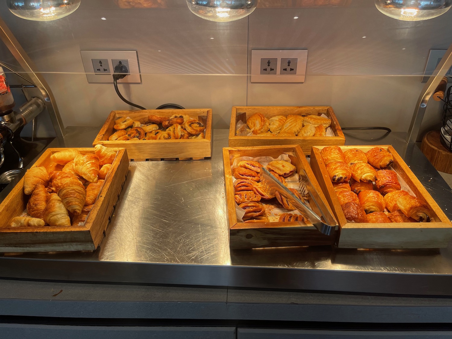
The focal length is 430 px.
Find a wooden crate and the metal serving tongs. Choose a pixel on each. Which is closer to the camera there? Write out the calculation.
Wooden crate: pixel (159, 145), depth ≈ 110.5 cm
Metal serving tongs: pixel (302, 208), depth ≈ 84.0 cm
Compare the depths: 84.0 < 110.5
Answer: metal serving tongs
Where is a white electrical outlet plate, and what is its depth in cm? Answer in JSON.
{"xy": [109, 58], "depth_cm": 101.6}
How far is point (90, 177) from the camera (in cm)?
98.1
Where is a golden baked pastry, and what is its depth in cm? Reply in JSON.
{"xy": [281, 167], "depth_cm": 100.7}
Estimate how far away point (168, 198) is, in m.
1.016
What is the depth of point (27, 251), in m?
0.864
